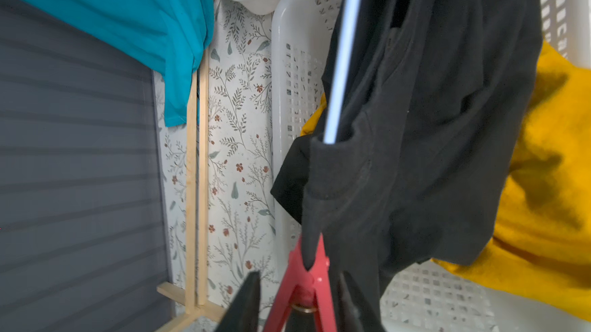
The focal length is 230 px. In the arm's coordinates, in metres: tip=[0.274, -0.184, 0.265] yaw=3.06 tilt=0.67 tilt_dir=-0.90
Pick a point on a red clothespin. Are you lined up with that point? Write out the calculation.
Red clothespin: at (304, 288)
Where the gripper would land, going straight down: (297, 282)
Error right in the picture ~ 0.006 m
Error up in the picture ~ 0.001 m
Picture right, in the arm's axes = (cos(yaw), sin(yaw)) = (cos(3.06), sin(3.06)) = (-0.997, 0.082)
Picture up, in the arm's axes = (-sin(yaw), cos(yaw)) = (-0.082, -0.997)
Move = error right * picture right + error up * picture up = 0.006 * (-0.997, 0.082) + 0.001 * (-0.082, -0.997) = (-0.006, -0.001) m
New position = tip + move = (0.274, -0.184) + (-0.006, -0.001) = (0.268, -0.185) m
Length of the move = sqrt((-0.006)**2 + (-0.001)**2) = 0.006 m
Lined up (within 0.02 m)? 0.006 < 0.02, so yes
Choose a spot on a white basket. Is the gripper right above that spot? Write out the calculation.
White basket: at (446, 316)
Where the gripper would land, going straight down: (297, 282)
Error right in the picture ~ 0.066 m
Error up in the picture ~ -0.097 m
Picture right, in the arm's axes = (cos(yaw), sin(yaw)) = (cos(3.06), sin(3.06)) = (-0.997, 0.082)
Picture up, in the arm's axes = (-sin(yaw), cos(yaw)) = (-0.082, -0.997)
Move = error right * picture right + error up * picture up = 0.066 * (-0.997, 0.082) + (-0.097) * (-0.082, -0.997) = (-0.058, 0.102) m
New position = tip + move = (0.274, -0.184) + (-0.058, 0.102) = (0.216, -0.082) m
Length of the move = sqrt((-0.058)**2 + 0.102**2) = 0.117 m
Lined up (within 0.02 m)? 0.117 >= 0.02, so no
